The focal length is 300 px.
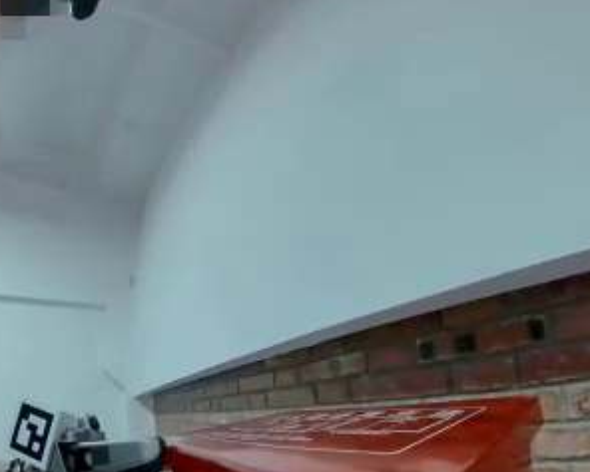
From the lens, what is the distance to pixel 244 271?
0.865 metres

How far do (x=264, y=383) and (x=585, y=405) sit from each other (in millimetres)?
856

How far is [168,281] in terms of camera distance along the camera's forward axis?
1.599 meters

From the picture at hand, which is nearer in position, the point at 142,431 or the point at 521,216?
the point at 521,216

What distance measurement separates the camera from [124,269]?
8.907 ft

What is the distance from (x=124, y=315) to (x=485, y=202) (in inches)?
111.98

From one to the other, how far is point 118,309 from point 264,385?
7.108 feet

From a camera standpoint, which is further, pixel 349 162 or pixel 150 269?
pixel 150 269

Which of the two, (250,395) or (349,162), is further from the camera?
(250,395)

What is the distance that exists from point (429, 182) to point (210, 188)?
3.466ft

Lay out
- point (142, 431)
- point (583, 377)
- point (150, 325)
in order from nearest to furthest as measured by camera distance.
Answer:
point (583, 377) < point (150, 325) < point (142, 431)

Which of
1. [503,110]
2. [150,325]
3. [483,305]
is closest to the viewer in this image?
[503,110]

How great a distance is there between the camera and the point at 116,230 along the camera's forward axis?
2857 mm

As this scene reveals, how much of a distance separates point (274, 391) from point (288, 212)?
520mm

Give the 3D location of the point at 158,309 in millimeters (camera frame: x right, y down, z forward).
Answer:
(-779, 373, 1687)

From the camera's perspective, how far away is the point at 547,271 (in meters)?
0.277

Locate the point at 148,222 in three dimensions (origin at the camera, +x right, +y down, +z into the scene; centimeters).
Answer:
(-120.5, -15.4, 258.5)

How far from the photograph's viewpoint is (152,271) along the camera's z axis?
6.650 feet

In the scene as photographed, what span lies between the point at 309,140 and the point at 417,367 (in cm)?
57.7

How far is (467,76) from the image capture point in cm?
43.8

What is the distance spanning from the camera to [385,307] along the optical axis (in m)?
0.428

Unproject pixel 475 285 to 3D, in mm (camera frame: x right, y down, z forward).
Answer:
(226, 53, 334)

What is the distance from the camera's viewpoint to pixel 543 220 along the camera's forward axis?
278 mm
